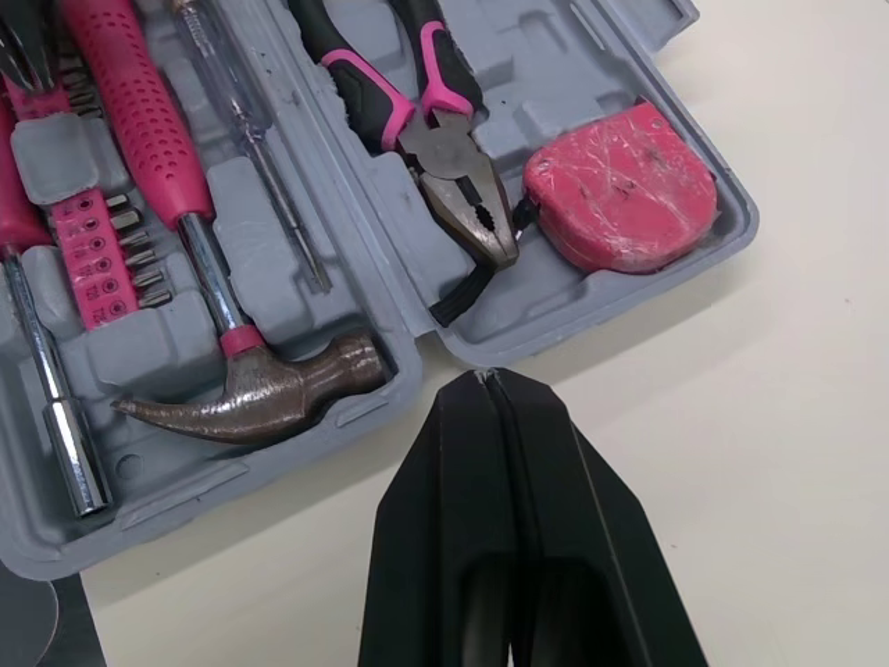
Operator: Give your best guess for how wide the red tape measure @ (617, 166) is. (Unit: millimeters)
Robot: 57 millimeters, roughly.
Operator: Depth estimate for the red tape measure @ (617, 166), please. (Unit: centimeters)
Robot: Its depth is about 17.9 centimeters.
